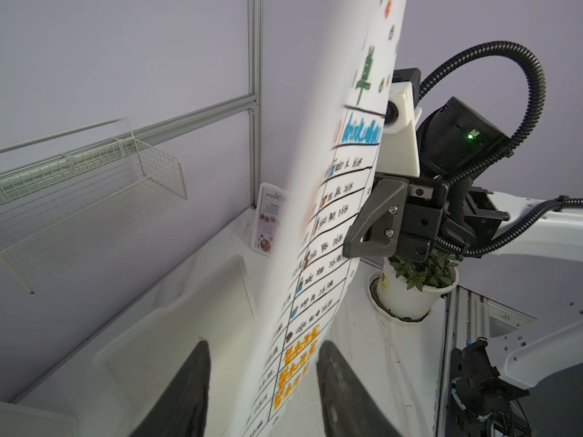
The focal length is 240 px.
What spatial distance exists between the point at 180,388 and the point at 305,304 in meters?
0.09

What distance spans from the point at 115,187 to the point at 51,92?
7.23 inches

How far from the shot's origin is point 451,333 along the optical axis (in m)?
0.68

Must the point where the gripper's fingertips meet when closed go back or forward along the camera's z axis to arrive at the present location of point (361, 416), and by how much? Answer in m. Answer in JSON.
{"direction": "back", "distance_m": 0.032}

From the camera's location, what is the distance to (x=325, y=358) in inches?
3.45

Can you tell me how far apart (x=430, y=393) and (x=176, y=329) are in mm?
553

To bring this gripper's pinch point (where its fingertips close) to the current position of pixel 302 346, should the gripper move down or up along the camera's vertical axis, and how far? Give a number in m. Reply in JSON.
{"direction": "down", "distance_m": 0.030}

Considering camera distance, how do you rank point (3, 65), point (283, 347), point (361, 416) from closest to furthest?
point (361, 416)
point (283, 347)
point (3, 65)

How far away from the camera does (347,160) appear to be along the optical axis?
0.12 m

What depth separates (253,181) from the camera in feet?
3.20

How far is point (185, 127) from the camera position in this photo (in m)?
0.60

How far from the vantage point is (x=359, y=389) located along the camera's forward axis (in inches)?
2.83

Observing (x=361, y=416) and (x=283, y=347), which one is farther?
(x=283, y=347)

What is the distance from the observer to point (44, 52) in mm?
329

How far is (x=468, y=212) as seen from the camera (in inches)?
12.09

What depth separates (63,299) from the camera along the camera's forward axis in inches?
19.08

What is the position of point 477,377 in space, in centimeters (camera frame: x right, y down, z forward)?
(33.1, 26.7, 47.7)

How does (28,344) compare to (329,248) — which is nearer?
(329,248)

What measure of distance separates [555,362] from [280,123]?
778mm

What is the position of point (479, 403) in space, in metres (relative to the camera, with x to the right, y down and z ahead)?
(0.344, 0.320, 0.491)

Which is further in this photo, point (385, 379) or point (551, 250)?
point (385, 379)

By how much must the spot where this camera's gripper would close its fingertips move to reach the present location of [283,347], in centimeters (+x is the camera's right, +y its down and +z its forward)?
(0.4, 1.6, 3.8)

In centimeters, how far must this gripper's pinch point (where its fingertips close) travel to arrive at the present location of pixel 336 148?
8.3

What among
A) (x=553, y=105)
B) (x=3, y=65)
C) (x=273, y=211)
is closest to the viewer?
(x=3, y=65)

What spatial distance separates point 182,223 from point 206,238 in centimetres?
13.8

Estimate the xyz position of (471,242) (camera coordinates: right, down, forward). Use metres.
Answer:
(0.206, 0.026, 0.304)

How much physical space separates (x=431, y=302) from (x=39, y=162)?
853 mm
